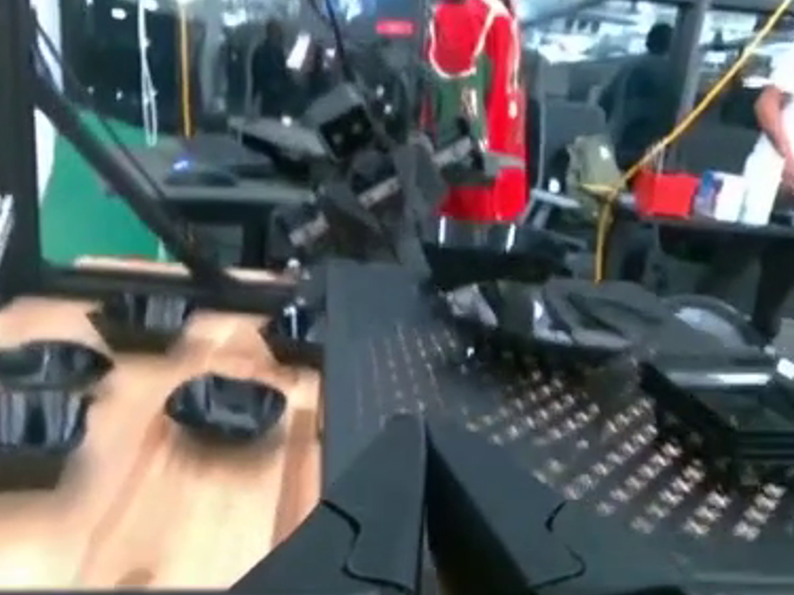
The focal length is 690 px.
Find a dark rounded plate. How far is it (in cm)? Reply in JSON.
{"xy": [227, 407], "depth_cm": 50.3}
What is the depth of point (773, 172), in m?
2.375
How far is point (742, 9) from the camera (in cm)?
314.6
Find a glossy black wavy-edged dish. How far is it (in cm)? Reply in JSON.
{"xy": [1, 462], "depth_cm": 39.4}
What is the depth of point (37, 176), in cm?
71.7
